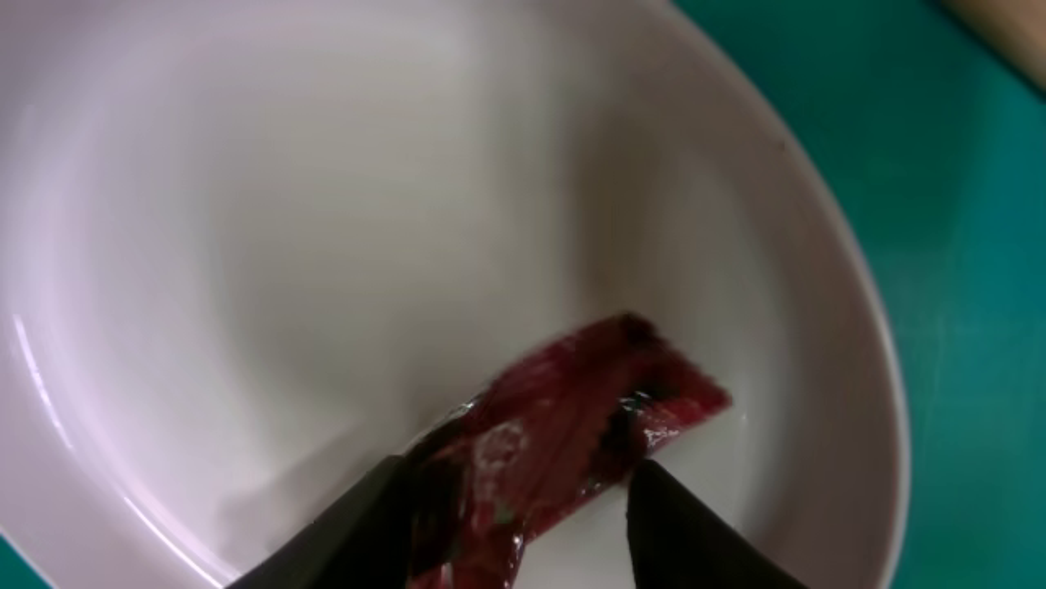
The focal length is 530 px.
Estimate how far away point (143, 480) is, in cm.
13.1
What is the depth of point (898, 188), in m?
0.078
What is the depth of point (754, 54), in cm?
7.6
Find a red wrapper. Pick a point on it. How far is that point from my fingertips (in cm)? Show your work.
Where the fingertips would meet: pixel (517, 487), depth ≈ 9.5 cm
Red wrapper: pixel (594, 401), depth ≈ 9.4 cm
Ahead = object depth - fingertip depth = 9.4 - 9.5 = -0.1 cm
Right of the fingertips ≈ 1.4 cm
Down from the fingertips ≈ -1.6 cm
Total distance = sqrt(ahead^2 + right^2 + down^2) = sqrt((-0.1)^2 + 1.4^2 + (-1.6)^2) = 2.1 cm
